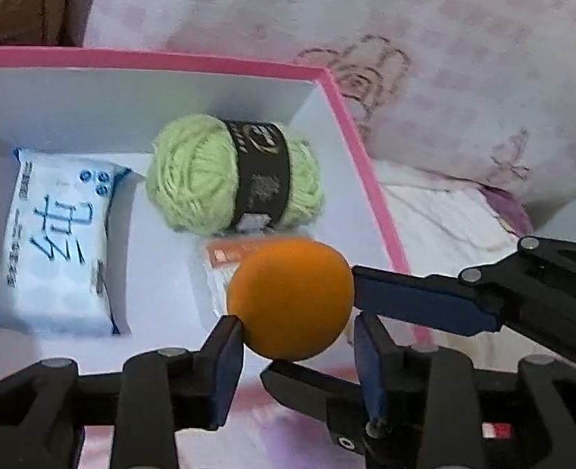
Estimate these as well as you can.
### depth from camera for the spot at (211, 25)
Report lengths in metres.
0.313 metres.

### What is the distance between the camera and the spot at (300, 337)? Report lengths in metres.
0.156 metres.

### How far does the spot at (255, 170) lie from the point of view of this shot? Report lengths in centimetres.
34.2 centimetres.

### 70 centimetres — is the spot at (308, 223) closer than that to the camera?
Yes.

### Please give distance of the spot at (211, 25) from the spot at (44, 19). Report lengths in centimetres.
10.6 centimetres.

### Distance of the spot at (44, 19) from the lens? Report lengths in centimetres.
27.3 centimetres.

